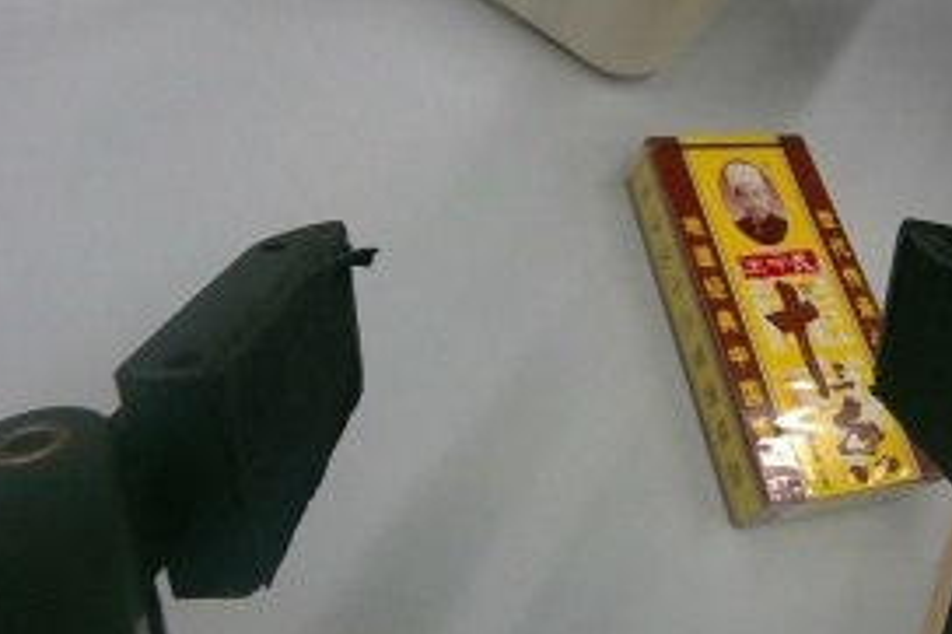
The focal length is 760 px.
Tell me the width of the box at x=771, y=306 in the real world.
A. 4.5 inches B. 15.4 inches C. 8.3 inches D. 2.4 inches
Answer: D
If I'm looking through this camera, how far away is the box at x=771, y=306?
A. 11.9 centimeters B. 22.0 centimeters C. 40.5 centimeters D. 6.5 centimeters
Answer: B
